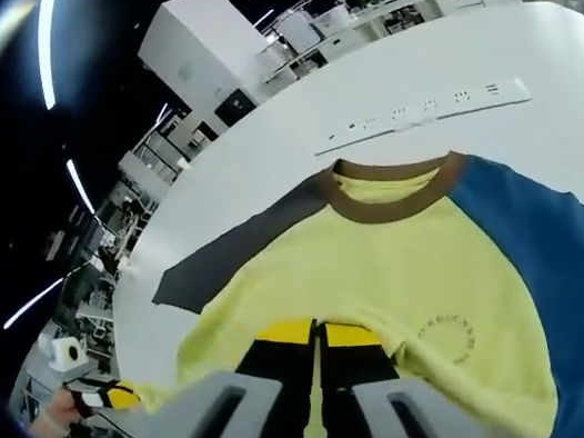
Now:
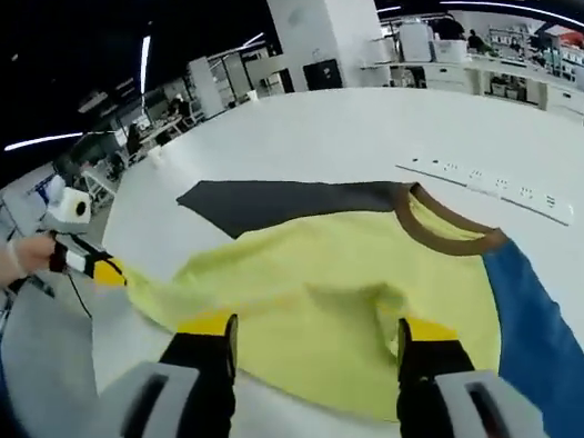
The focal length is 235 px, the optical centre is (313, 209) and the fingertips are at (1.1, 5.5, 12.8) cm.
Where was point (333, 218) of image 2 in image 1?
[274, 247]
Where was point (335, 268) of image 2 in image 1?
[300, 299]
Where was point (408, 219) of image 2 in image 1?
[345, 204]
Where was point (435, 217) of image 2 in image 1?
[374, 184]
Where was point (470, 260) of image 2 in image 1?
[436, 208]
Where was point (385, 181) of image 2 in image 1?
[308, 178]
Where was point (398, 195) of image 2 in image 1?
[324, 184]
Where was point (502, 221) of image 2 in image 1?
[451, 142]
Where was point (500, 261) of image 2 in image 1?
[472, 188]
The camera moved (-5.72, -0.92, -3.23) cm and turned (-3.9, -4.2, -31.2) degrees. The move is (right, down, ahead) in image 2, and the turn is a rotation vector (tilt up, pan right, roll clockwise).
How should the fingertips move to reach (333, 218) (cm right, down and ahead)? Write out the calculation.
In image 1: (274, 247)
Lens distortion: small
Corrected for the turn = (274, 247) rotated by (3.9, 4.2, 31.2) degrees = (281, 211)
Disparity in x = 281 - 333 = -52 px
Pixels from centre = 281 - 313 = -32 px
Depth = (focal length * move right - pixels from centre * move ahead) / disparity = (235 * (-5.72) - (-32) * (-3.23)) / (-52) = (-1344.2 - 103.36) / (-52) = -1447.56 / (-52) = 27.8 cm
Right of the camera = (x - centre x) * depth / focal length = (333 - 313) * 27.8 / 235 = 2.4 cm
Down from the camera = (y - centre y) * depth / focal length = (218 - 209) * 27.8 / 235 = 1.1 cm
From the fingertips = (right, down, depth) - fingertips = (2.4, 1.1, 27.8) - (1.1, 5.5, 12.8) = (1.3, -4.4, 15.0) cm
Between the fingers? no
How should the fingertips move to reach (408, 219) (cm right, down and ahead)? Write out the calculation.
In image 1: (345, 204)
Lens distortion: too large to triangulate
Estimated depth: about 24.4 cm
Right of the camera: about 10.4 cm
Down from the camera: about 1.1 cm
From the fingertips = (right, down, depth) - fingertips = (10.4, 1.1, 24.4) - (1.1, 5.5, 12.8) = (9.3, -4.4, 11.6) cm
Between the fingers? no
